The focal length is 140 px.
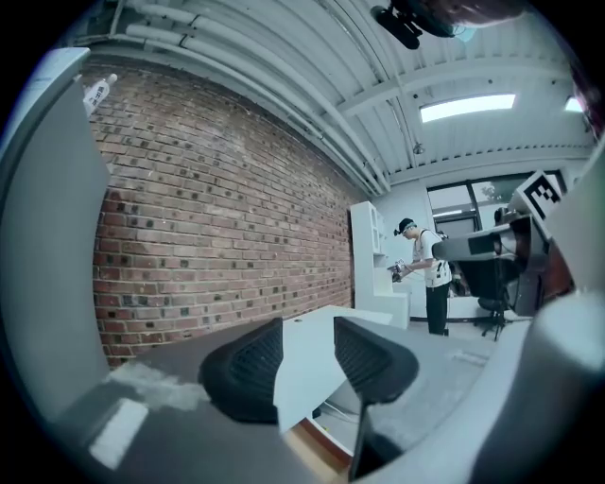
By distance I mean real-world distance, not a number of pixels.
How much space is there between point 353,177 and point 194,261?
2.382 meters

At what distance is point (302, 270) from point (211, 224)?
2.397 feet

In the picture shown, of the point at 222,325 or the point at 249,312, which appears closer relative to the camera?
the point at 222,325

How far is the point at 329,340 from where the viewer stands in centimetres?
65.4

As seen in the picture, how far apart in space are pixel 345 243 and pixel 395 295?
837 millimetres

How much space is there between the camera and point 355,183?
2263 millimetres

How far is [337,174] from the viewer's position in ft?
5.924

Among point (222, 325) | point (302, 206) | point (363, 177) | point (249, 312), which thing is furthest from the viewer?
point (363, 177)

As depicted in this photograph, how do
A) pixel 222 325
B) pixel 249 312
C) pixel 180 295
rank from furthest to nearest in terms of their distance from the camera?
pixel 249 312
pixel 222 325
pixel 180 295

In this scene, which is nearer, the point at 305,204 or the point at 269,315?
the point at 269,315

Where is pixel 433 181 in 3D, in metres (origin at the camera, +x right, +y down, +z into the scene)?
(2.418, -1.196, 2.030)

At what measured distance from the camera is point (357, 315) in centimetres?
98.4

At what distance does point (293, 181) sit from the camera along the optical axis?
1.166 meters

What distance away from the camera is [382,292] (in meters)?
1.530

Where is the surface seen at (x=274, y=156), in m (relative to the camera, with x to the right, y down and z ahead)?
(-0.248, -0.710, 1.035)

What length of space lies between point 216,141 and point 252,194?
42.4 centimetres

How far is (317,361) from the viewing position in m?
0.483

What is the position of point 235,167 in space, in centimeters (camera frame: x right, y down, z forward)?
(-44.3, -48.9, 79.6)

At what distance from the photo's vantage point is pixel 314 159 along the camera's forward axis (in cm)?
144.4

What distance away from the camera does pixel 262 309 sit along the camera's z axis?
2.754ft

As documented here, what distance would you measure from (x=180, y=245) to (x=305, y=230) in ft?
2.958

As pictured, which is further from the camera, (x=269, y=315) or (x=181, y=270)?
(x=269, y=315)

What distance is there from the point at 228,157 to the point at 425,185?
3139mm
